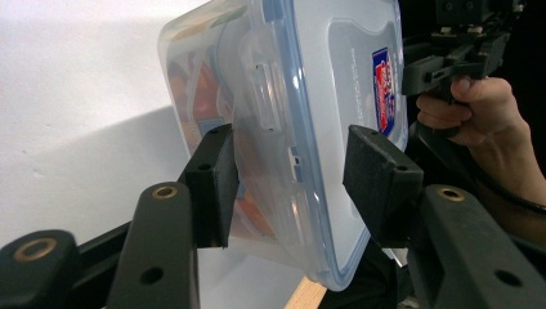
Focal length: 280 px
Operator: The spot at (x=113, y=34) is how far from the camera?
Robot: 16.2 cm
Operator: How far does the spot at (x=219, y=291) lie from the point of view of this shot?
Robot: 13.6 cm
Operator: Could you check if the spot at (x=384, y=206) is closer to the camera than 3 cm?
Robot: no
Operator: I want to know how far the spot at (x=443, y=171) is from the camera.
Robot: 36.7 cm
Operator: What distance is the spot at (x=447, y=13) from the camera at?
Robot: 26.0 cm
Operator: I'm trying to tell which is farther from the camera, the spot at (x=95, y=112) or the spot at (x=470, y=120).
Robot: the spot at (x=470, y=120)
